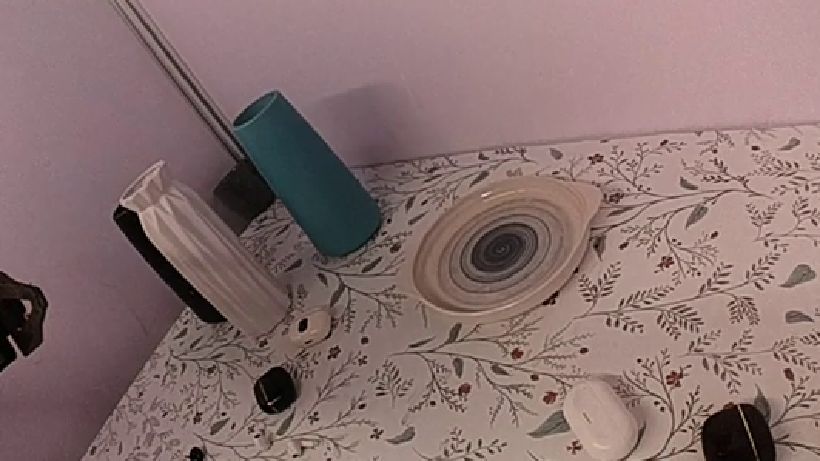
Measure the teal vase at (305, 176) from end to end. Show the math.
True size ≈ 22.0 cm
Edges: (248, 108), (362, 244)
Apparent size = √((362 − 248)² + (244 − 108)²) = 177 px
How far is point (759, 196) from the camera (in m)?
0.405
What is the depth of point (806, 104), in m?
0.415
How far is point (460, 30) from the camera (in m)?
0.563
